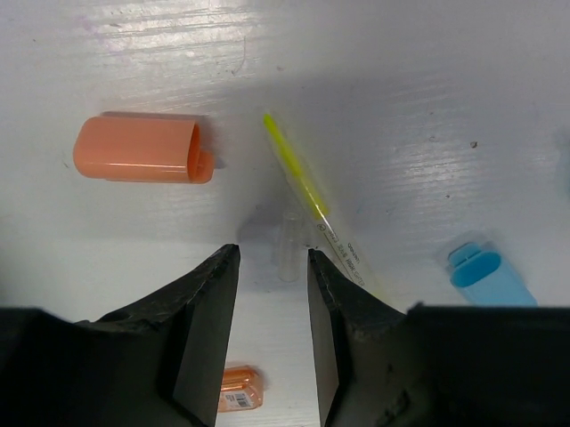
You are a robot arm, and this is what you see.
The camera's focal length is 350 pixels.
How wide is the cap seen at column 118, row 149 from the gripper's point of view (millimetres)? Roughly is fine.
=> 22
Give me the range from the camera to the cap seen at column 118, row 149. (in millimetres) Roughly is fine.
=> 116
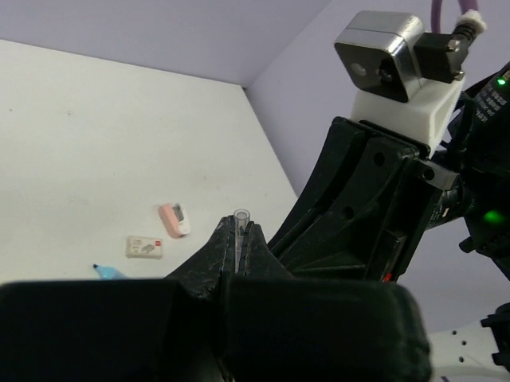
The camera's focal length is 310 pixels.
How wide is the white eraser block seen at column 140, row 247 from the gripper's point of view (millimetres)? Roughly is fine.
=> 32
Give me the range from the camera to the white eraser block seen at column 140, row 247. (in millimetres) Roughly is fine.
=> 494
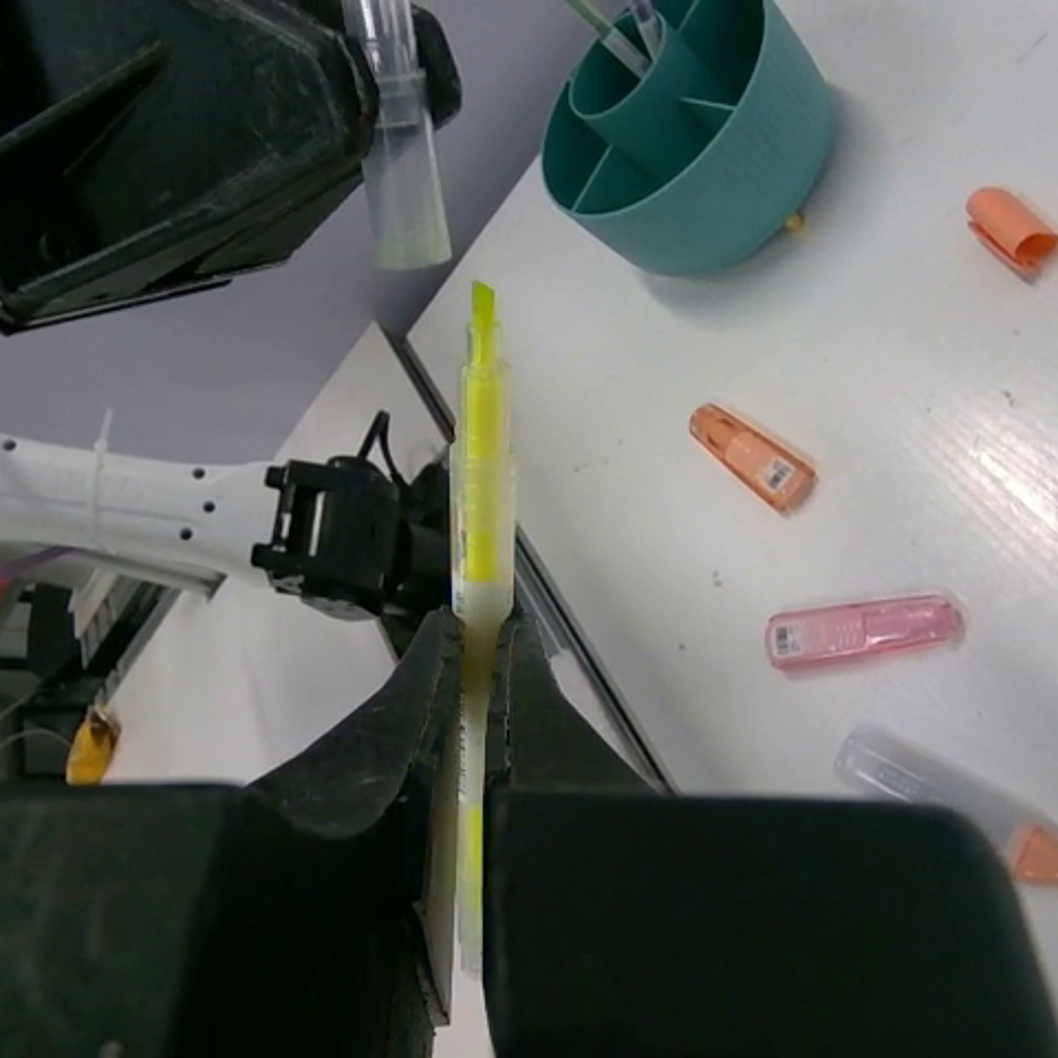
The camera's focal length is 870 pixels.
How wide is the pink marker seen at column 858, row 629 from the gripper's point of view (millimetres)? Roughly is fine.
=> 24
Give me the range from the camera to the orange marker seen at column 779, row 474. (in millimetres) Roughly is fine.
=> 433
